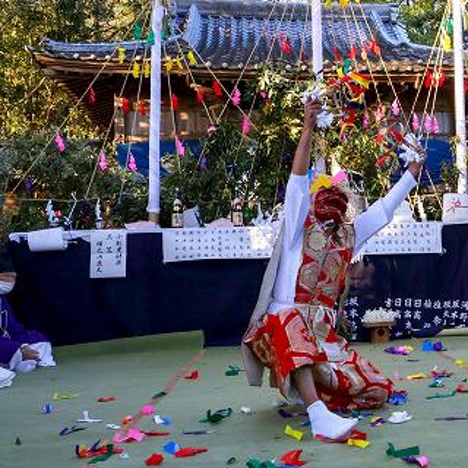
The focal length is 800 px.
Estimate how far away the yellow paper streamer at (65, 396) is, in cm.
498.6
